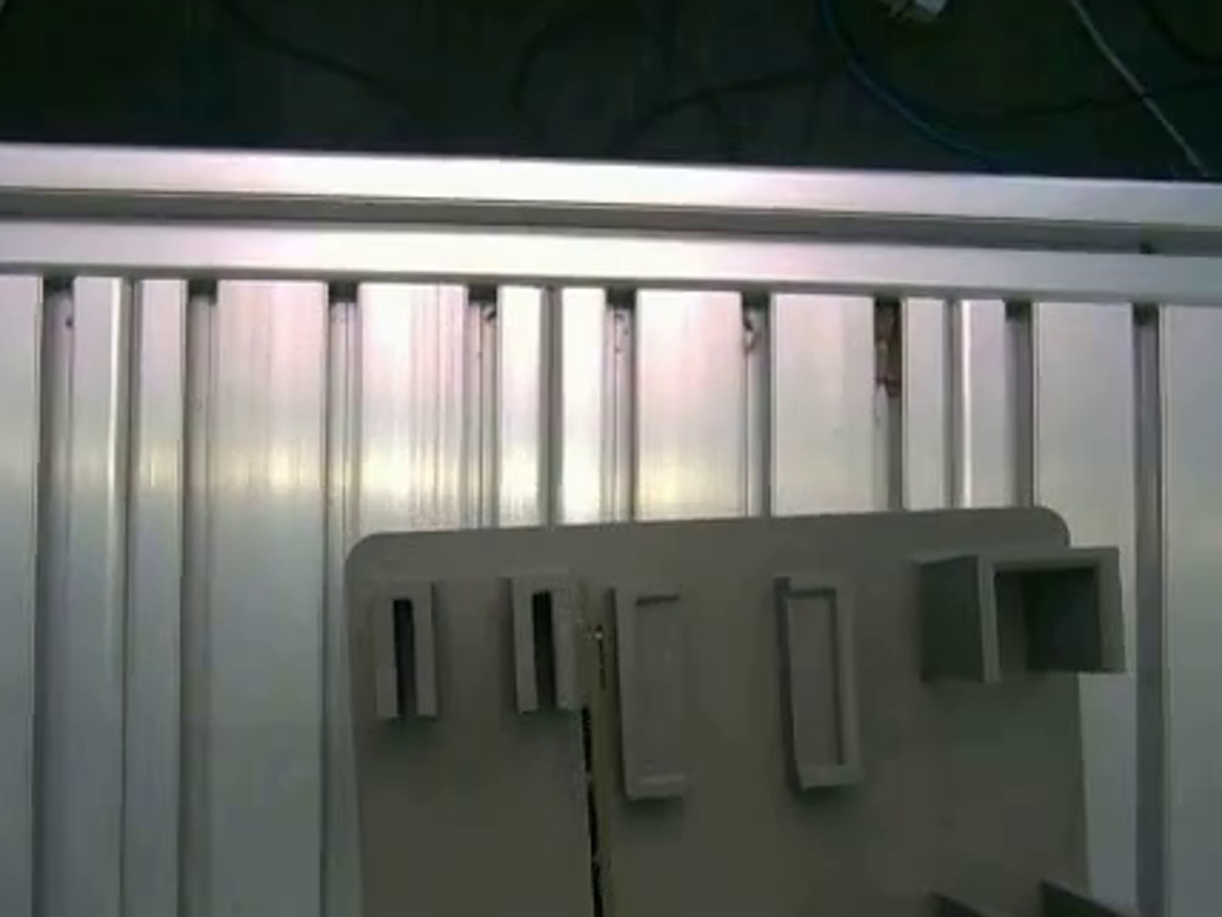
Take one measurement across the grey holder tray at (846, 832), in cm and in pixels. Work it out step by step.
True span ~ 20.4 cm
Opposite edges: (363, 859), (1082, 829)
Span in pixels = sqrt((1082 - 363)**2 + (859 - 829)**2) = 720 px
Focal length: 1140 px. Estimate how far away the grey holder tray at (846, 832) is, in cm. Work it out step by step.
Depth = focal length * true span / span in pixels = 1140 * 20.4 / 720 = 32.3 cm
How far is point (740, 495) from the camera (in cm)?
32.7
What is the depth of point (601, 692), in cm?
30.6
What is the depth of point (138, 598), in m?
0.316
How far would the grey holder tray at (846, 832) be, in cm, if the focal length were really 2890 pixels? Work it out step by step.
Depth = focal length * true span / span in pixels = 2890 * 20.4 / 720 = 81.9 cm
